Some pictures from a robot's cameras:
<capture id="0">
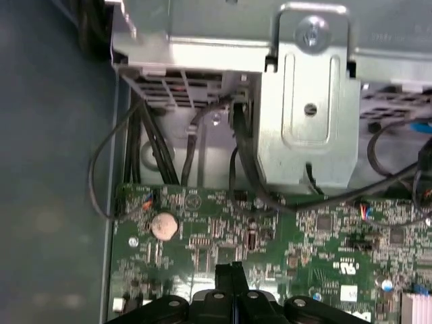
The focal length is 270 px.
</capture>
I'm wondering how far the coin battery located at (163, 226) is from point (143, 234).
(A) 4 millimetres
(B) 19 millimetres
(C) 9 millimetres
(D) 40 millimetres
(B) 19 millimetres
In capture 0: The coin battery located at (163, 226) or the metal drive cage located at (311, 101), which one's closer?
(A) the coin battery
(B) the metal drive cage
(B) the metal drive cage
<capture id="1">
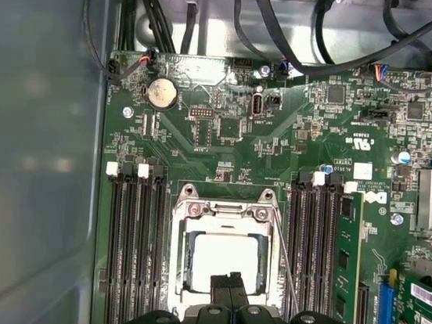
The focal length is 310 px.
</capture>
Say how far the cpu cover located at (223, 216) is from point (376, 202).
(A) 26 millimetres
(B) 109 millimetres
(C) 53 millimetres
(B) 109 millimetres
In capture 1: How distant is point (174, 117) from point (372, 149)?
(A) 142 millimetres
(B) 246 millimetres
(A) 142 millimetres
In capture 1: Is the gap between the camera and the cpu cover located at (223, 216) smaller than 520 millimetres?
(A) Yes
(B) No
(A) Yes
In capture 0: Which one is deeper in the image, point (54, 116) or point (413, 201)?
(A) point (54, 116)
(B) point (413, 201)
(B) point (413, 201)
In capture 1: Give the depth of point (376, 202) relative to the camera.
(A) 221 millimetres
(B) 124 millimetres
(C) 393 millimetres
(A) 221 millimetres
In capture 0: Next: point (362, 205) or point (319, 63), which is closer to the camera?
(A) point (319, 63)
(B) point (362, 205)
(A) point (319, 63)
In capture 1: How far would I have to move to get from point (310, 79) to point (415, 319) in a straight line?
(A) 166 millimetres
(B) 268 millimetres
(A) 166 millimetres
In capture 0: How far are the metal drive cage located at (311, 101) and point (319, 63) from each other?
19 millimetres
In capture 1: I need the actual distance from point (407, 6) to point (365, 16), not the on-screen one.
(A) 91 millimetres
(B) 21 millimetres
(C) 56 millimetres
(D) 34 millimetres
(D) 34 millimetres
